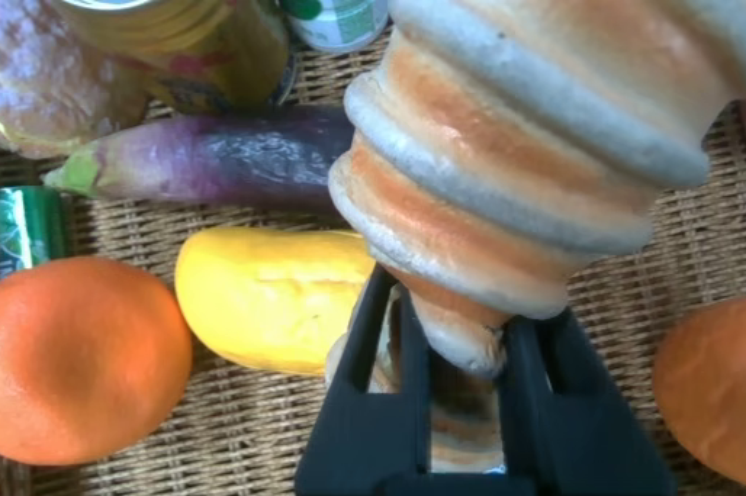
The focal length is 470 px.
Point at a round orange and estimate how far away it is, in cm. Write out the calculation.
Pixel: (76, 353)
Edges: (74, 258), (74, 463)
Size in pixels = 463 − 258 = 205 px
Actual size ≈ 7.2 cm
Depth = focal length × actual size ÷ size in pixels = 470 × 7.2 ÷ 205 = 16.5 cm
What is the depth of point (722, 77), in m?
0.075
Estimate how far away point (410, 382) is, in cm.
8.4
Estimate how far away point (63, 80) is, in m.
0.185
